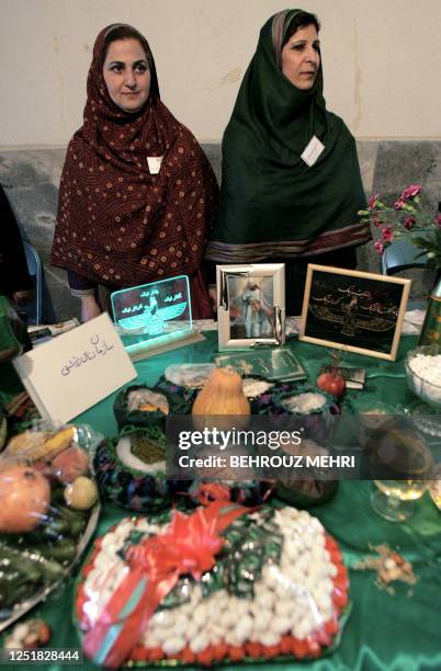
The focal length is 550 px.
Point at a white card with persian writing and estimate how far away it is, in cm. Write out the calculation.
Pixel: (76, 370)
Edge pixels: (30, 395), (122, 343)
Apparent size = √((122 - 30)² + (395 - 343)²) = 106 px
Physical size ≈ 23.1 cm
Distance = focal length × physical size / apparent size = 550 × 23.1 / 106 = 119.9 cm
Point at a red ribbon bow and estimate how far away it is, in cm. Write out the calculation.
Pixel: (158, 578)
Edge pixels: (90, 657), (224, 501)
Apparent size = √((224 - 90)² + (657 - 501)²) = 206 px
Physical size ≈ 29.5 cm
Distance = focal length × physical size / apparent size = 550 × 29.5 / 206 = 78.8 cm
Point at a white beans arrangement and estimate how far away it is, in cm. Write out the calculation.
Pixel: (224, 611)
Edge pixels: (86, 602), (334, 587)
Apparent size = √((334 - 86)² + (602 - 587)²) = 248 px
Physical size ≈ 35.3 cm
Distance = focal length × physical size / apparent size = 550 × 35.3 / 248 = 78.3 cm
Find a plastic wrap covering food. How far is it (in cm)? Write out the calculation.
Pixel: (212, 589)
Edge pixels: (76, 600), (346, 578)
Apparent size = √((346 - 76)² + (600 - 578)²) = 271 px
Physical size ≈ 38.9 cm
Distance = focal length × physical size / apparent size = 550 × 38.9 / 271 = 78.9 cm
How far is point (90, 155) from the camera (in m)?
1.736
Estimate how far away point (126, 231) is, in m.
1.765
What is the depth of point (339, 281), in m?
1.349
